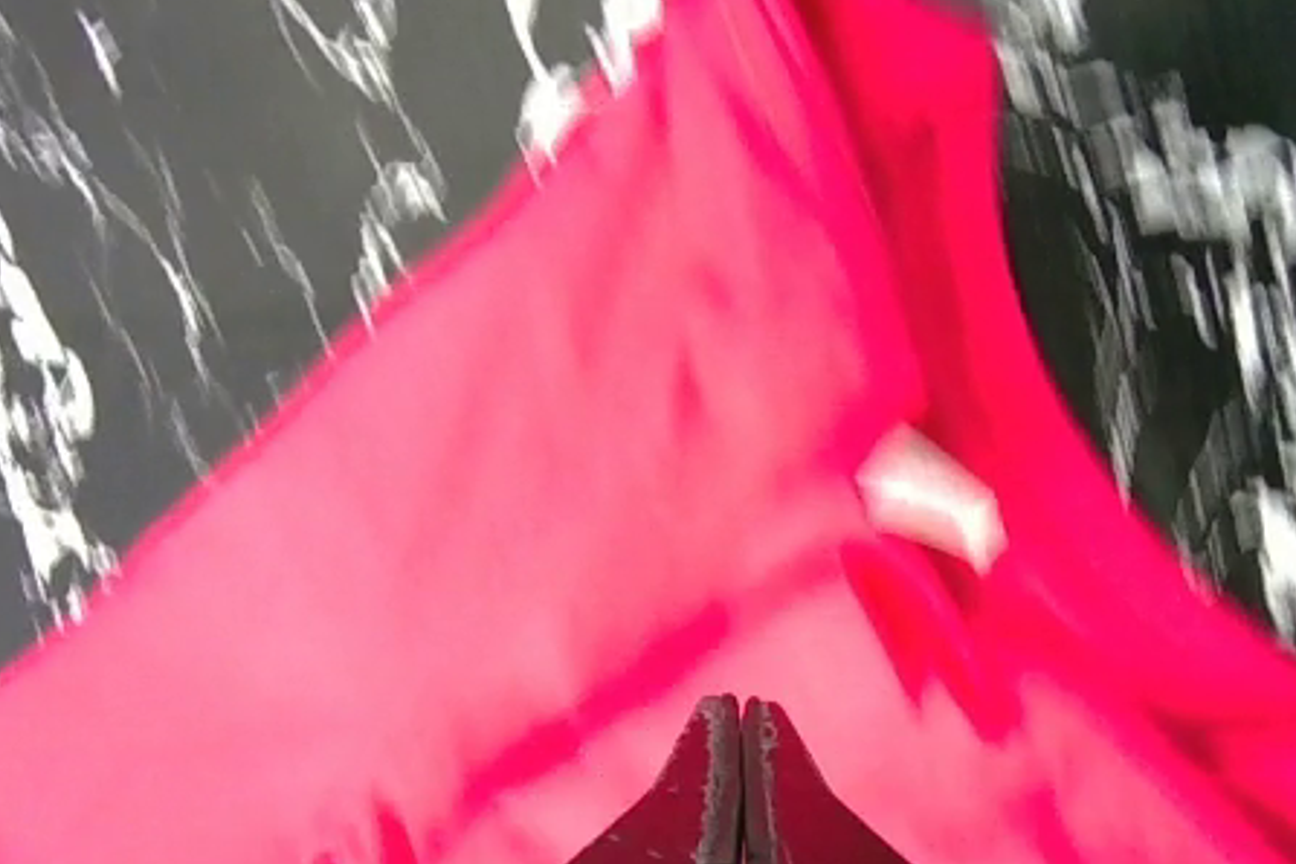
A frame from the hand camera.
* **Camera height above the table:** 233 mm.
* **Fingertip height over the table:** 107 mm.
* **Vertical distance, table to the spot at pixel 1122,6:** 0 mm.
